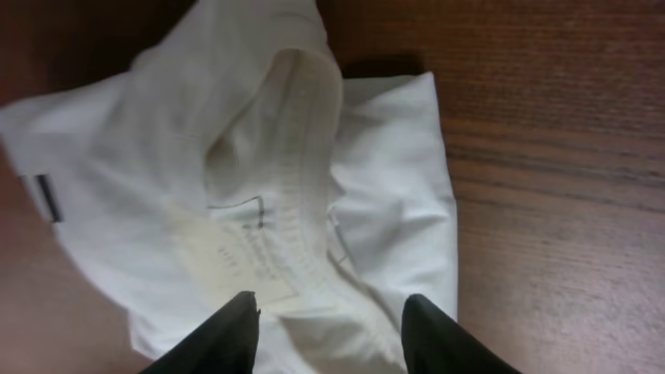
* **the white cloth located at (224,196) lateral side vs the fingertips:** left
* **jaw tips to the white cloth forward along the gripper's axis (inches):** 2.0
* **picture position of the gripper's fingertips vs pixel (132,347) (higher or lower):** higher
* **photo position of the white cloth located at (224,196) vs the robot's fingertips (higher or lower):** higher
